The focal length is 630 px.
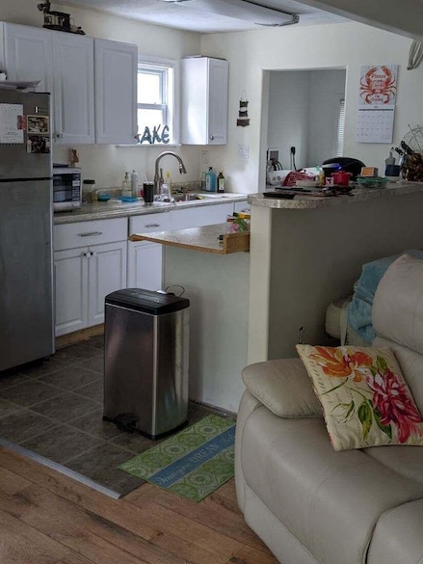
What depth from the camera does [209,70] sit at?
5.60 m

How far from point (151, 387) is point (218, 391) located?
54 cm

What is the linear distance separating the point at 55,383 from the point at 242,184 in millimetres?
2960

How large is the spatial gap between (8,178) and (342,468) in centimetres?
256

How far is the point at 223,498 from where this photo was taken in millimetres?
2692

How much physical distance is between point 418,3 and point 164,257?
2.36m

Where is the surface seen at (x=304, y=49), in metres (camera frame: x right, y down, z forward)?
(0.80, -2.01, 5.29)

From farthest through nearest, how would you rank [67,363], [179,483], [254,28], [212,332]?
1. [254,28]
2. [67,363]
3. [212,332]
4. [179,483]

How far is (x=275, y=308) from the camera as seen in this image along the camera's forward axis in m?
3.00

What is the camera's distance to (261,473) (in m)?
2.22

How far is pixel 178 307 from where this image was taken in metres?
3.09

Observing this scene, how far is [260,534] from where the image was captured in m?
2.34

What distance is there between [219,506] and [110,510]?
1.44ft

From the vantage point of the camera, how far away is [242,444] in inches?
94.9

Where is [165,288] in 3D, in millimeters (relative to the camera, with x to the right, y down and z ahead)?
(-264, 36, 3604)

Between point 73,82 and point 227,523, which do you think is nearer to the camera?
point 227,523

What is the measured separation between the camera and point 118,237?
4.66 metres

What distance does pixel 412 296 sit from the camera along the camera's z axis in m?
2.44

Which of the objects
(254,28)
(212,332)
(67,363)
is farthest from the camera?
(254,28)

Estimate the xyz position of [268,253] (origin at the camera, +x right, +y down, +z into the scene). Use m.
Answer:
(0.26, -0.13, 2.89)

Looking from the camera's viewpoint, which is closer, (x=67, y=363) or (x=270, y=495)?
(x=270, y=495)

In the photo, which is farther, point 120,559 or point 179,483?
point 179,483

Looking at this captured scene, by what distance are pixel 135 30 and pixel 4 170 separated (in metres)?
2.27
